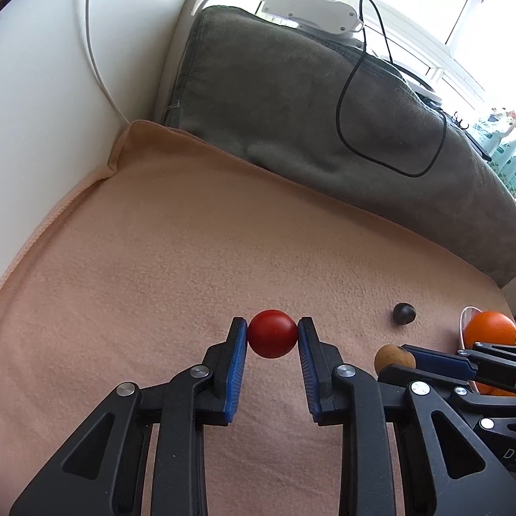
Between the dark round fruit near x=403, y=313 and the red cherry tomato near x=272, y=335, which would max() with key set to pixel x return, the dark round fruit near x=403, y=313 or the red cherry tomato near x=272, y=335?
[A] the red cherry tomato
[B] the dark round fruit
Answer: B
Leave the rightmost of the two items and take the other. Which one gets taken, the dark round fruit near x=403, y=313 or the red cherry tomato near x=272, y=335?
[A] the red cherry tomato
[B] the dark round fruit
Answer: A
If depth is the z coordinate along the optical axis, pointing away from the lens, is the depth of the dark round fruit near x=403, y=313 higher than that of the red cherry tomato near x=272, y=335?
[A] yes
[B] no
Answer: A
